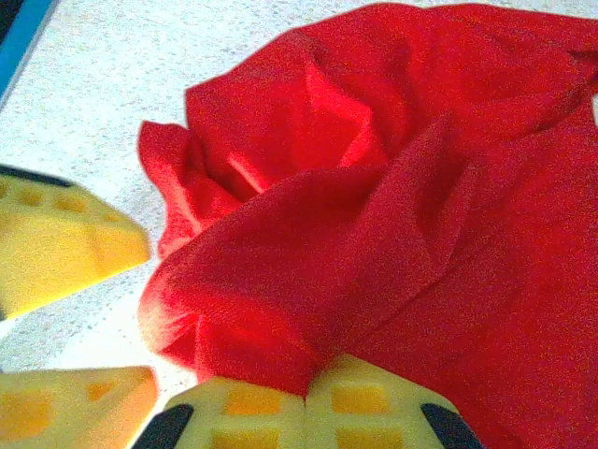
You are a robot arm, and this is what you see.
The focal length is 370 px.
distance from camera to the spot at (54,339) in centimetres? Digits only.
34.7
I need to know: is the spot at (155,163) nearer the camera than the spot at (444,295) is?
no
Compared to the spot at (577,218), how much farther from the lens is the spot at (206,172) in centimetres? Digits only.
5.3
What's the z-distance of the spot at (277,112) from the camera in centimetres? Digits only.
24.3
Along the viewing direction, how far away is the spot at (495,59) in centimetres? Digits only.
22.8
